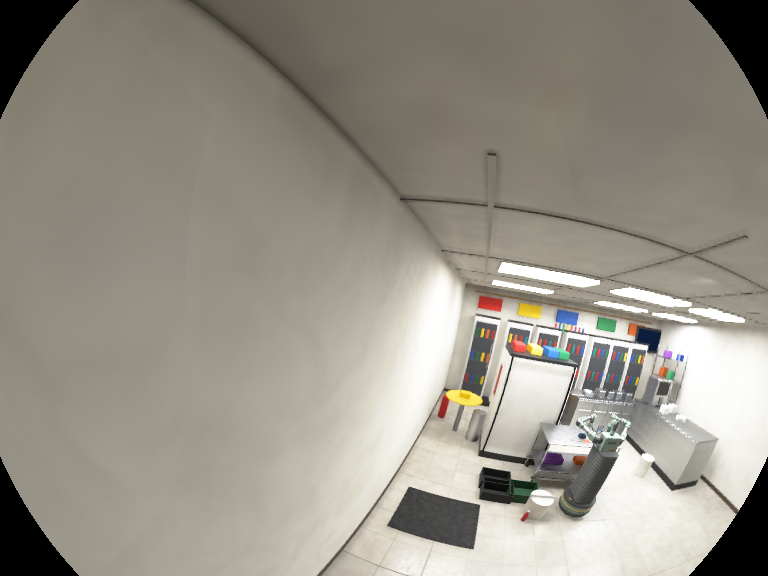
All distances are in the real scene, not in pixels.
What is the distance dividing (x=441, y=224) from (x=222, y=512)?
1.94m

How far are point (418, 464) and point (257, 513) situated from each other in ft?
10.83

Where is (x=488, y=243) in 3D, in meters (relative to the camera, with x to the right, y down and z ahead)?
(0.838, -0.357, 1.889)

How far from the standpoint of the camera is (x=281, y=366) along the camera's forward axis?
2.320ft

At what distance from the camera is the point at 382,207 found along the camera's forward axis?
1171mm

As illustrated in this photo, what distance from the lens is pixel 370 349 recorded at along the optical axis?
1.32 metres

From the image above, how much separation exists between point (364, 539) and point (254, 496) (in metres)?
2.11

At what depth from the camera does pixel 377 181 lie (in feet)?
3.53

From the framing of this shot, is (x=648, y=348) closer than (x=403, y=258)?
No

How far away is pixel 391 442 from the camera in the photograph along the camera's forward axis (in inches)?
86.53

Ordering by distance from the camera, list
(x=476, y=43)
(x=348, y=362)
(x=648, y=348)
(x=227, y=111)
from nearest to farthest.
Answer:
(x=476, y=43) → (x=227, y=111) → (x=348, y=362) → (x=648, y=348)

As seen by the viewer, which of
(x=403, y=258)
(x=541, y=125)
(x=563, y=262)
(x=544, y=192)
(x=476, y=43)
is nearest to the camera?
(x=476, y=43)

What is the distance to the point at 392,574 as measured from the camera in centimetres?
121.1

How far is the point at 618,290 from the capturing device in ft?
7.32

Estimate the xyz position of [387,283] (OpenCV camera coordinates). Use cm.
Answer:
(1.9, -2.5, 139.0)

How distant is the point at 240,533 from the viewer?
1.620 feet

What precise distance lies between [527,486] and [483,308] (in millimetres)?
4482

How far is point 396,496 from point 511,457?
2164mm

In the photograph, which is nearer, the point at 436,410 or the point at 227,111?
the point at 227,111

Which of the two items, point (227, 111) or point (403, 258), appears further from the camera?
point (403, 258)

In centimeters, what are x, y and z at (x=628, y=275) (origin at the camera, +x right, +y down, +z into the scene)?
(226.2, -11.6, 155.7)

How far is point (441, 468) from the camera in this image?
3080mm

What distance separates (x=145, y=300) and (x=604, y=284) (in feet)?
12.02
